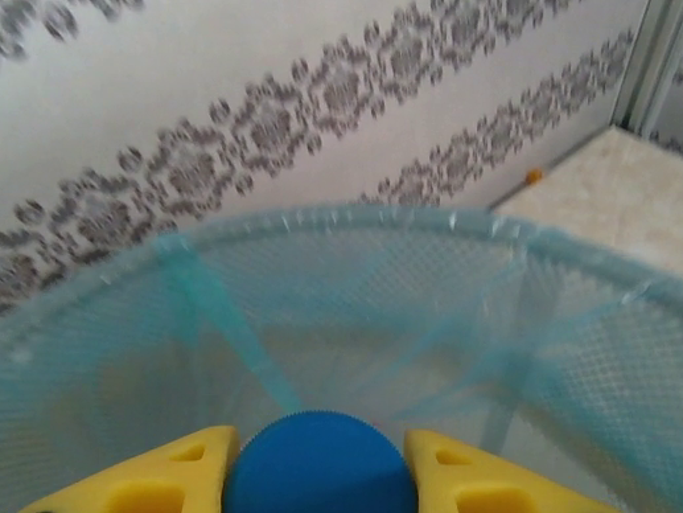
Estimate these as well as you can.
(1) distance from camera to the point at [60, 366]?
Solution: Close to 15.9 cm.
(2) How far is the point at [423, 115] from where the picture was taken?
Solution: About 42.9 cm.
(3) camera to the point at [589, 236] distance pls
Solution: Approximately 51.3 cm.
